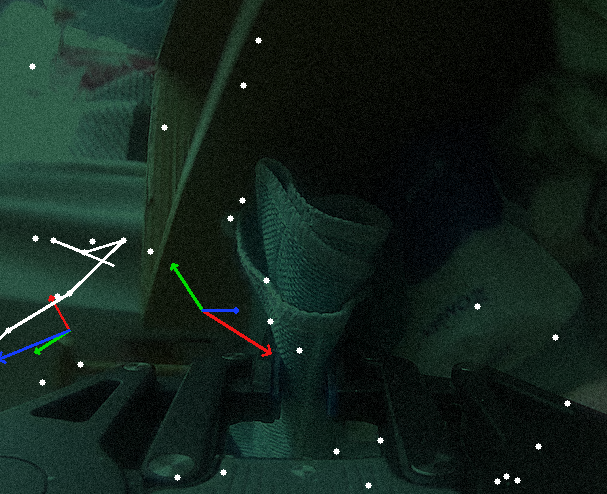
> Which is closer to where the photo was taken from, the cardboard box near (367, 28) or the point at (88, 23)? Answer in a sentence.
That would be the cardboard box near (367, 28).
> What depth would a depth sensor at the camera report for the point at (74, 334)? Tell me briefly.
Around 126 cm.
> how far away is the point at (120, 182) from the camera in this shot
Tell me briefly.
About 118 cm from the camera.
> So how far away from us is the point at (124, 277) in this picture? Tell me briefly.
Depth: 118 cm.
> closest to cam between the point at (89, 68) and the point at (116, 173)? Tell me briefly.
The point at (116, 173), it seems.
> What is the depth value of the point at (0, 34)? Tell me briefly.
About 180 cm from the camera.
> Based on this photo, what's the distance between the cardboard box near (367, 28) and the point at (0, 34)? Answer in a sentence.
It's about 259 cm.
